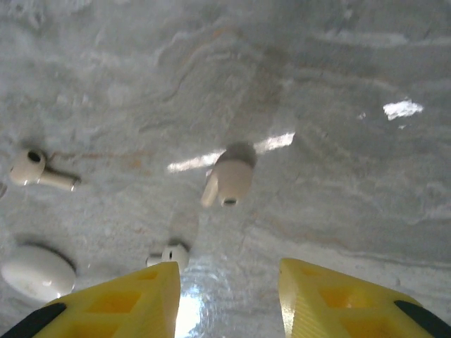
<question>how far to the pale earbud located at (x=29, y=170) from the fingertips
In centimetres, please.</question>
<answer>10.8 centimeters</answer>
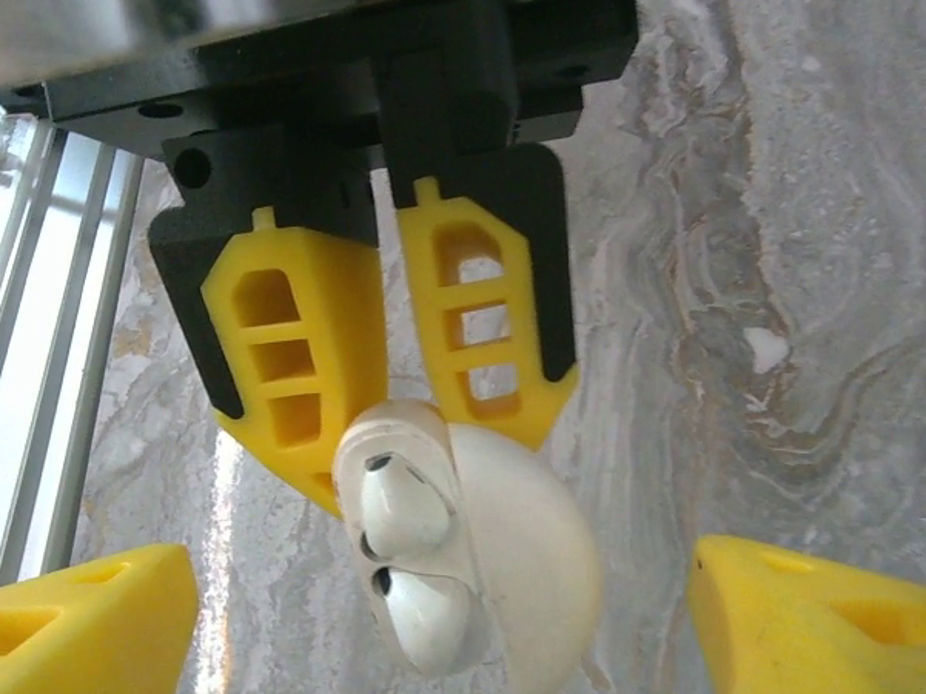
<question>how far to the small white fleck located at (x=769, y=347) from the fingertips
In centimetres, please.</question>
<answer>22.0 centimeters</answer>
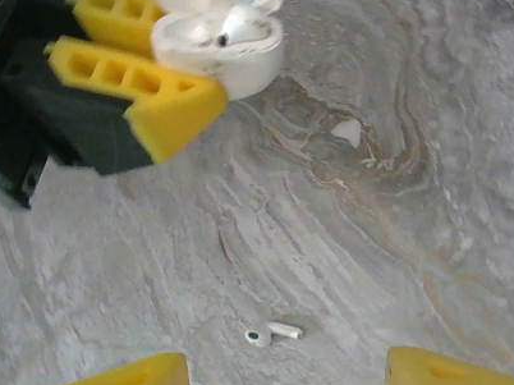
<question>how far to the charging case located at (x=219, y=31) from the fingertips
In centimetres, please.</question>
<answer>12.1 centimeters</answer>
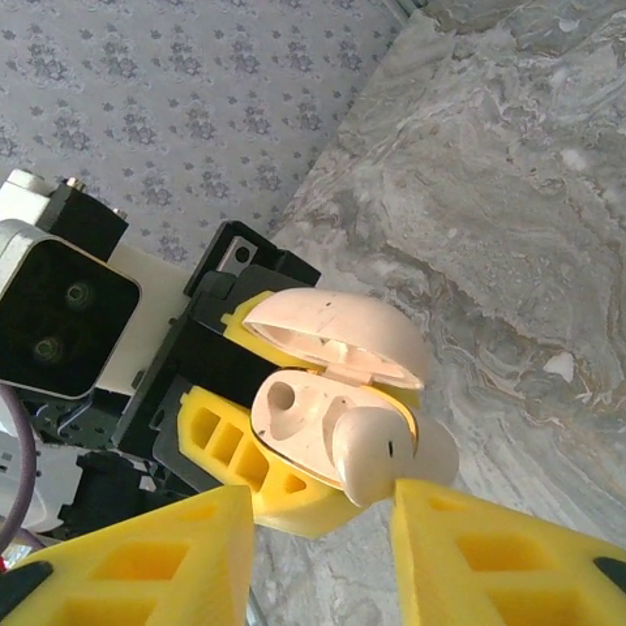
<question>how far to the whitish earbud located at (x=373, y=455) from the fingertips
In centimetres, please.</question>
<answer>1.3 centimeters</answer>
